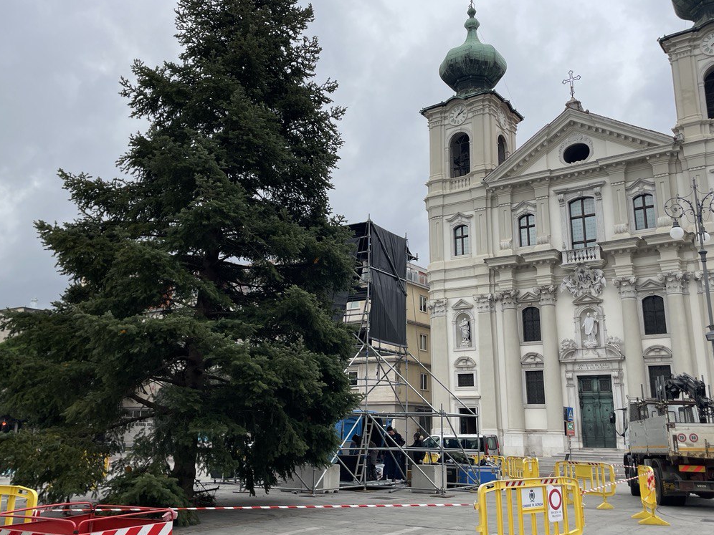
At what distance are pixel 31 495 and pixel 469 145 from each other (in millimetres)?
34432

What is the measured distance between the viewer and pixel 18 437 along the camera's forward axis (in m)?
10.8

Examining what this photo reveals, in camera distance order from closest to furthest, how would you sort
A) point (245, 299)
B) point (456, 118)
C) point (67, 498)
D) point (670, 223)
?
1. point (67, 498)
2. point (245, 299)
3. point (670, 223)
4. point (456, 118)

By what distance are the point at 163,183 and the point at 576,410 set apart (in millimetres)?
24982

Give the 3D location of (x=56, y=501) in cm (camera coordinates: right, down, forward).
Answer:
(-498, 389, 1139)

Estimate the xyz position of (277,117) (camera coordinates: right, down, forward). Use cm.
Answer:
(-166, -317, 1397)

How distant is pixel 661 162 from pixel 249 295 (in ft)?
82.0

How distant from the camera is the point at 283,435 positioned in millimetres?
12203

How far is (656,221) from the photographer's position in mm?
31621

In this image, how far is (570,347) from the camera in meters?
32.4

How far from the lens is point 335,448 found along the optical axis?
44.1ft

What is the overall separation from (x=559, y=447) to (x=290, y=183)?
22492mm

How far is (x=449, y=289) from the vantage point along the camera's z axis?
3677 cm

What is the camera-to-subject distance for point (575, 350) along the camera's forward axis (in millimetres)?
32344

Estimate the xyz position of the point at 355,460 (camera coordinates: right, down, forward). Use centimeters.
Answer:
(-5, 568, 1984)

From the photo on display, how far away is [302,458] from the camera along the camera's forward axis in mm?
13107

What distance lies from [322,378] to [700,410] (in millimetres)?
10294

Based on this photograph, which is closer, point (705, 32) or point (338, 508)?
point (338, 508)

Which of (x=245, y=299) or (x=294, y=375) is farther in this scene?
(x=245, y=299)

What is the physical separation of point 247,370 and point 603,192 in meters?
27.0

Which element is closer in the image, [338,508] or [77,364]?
[77,364]

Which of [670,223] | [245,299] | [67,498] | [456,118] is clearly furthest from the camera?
[456,118]

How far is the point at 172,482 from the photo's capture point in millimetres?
10884
